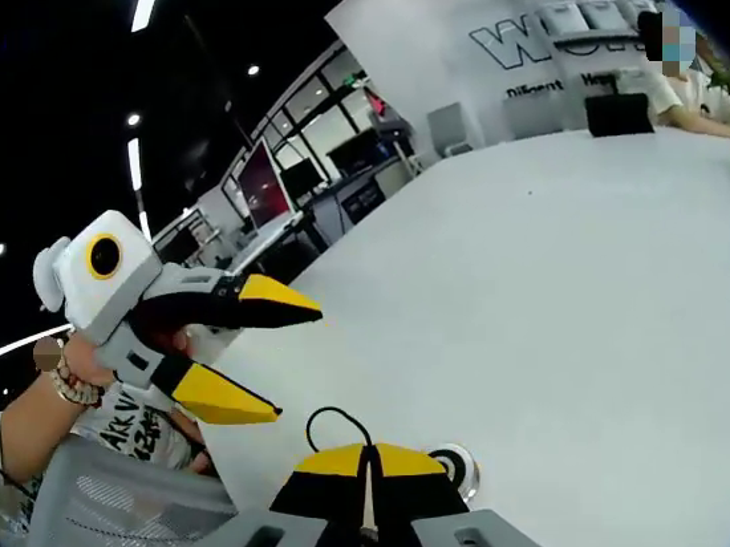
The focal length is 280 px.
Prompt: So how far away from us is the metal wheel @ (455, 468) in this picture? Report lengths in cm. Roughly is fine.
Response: Around 13 cm

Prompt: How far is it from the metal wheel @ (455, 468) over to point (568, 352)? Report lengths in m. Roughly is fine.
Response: Around 0.12 m

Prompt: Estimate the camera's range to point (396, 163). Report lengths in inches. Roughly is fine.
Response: Around 96 in

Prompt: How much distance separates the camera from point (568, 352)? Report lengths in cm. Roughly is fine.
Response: Around 16 cm

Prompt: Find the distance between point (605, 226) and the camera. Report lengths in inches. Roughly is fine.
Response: Around 10 in

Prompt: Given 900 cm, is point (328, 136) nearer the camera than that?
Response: Yep

